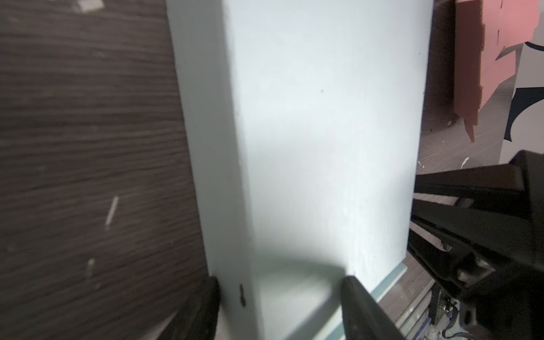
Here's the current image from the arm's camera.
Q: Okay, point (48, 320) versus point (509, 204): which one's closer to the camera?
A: Point (48, 320) is nearer.
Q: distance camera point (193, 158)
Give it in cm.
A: Its depth is about 8.5 centimeters.
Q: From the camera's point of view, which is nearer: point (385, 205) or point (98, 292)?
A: Point (98, 292) is in front.
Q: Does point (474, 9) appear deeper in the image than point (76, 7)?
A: Yes.
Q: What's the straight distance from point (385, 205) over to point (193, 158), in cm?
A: They're about 8.8 centimeters apart.
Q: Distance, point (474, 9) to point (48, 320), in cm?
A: 29.2 centimeters
